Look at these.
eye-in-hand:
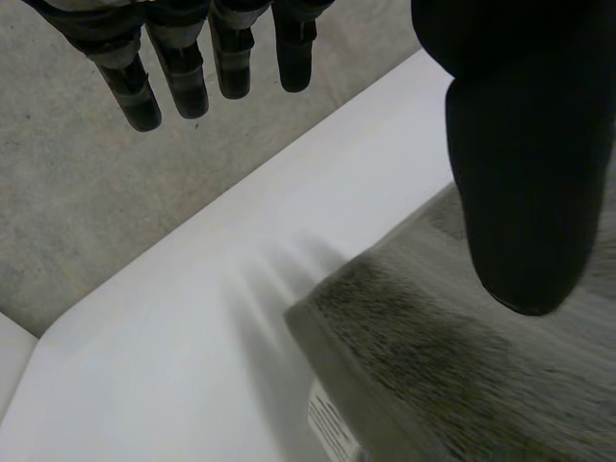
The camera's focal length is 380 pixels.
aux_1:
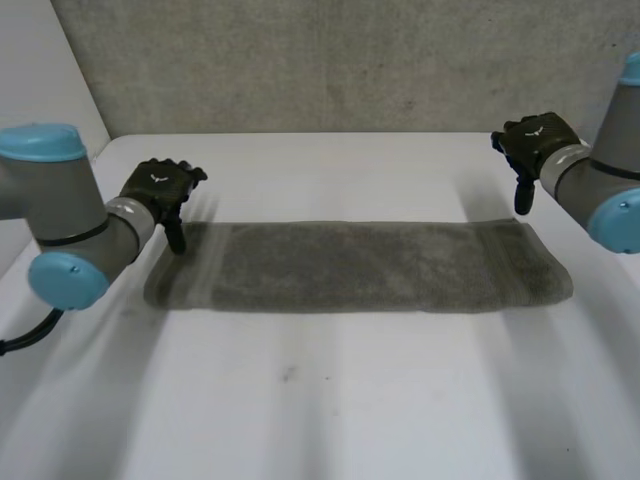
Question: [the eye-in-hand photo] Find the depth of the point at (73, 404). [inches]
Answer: Approx. 11.8 in

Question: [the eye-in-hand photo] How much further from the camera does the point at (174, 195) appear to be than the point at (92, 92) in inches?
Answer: Approx. 2.9 in

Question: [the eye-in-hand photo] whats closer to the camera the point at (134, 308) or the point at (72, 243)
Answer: The point at (134, 308)

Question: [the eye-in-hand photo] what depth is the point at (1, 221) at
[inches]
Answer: Approx. 18.5 in

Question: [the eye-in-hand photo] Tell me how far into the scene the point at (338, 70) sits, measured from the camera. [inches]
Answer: Approx. 23.1 in

